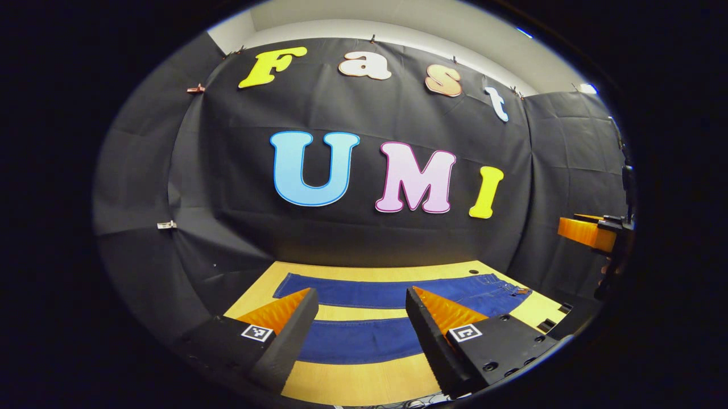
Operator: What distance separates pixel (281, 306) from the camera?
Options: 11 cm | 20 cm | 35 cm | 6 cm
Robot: 11 cm
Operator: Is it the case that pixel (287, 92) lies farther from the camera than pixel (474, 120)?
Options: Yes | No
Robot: No
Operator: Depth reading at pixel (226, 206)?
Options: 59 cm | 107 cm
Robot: 59 cm
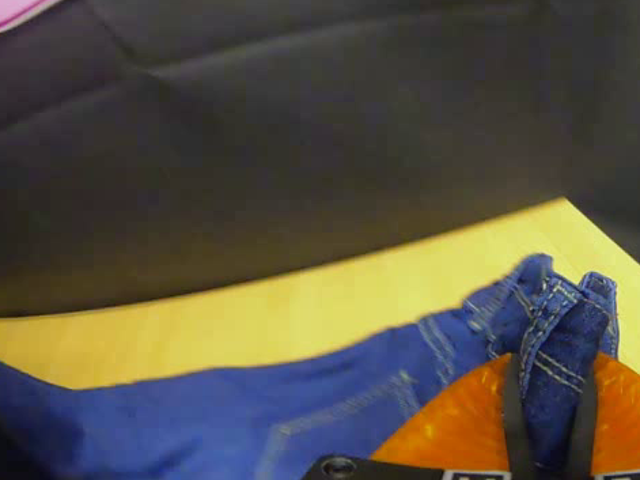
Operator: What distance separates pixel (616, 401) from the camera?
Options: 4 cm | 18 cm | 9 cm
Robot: 9 cm
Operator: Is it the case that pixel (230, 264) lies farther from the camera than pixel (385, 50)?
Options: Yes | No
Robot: Yes
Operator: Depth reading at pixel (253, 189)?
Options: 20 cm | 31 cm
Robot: 31 cm
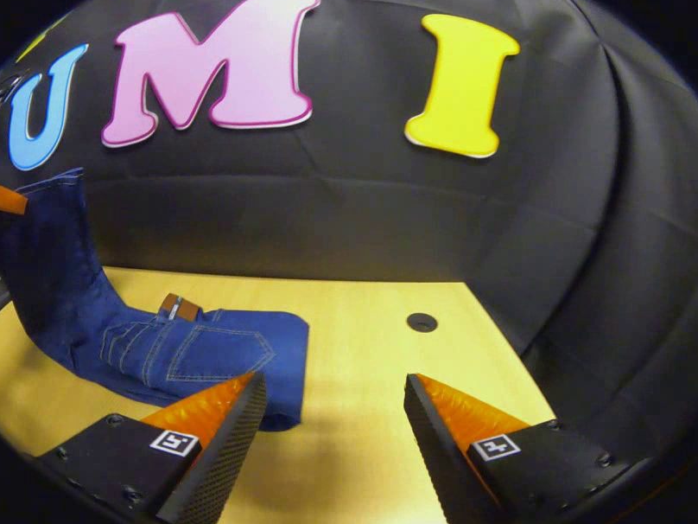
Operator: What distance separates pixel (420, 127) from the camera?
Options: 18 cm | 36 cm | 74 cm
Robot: 36 cm
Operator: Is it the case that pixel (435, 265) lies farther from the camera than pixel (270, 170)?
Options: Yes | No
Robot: Yes
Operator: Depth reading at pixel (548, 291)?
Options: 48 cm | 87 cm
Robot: 48 cm
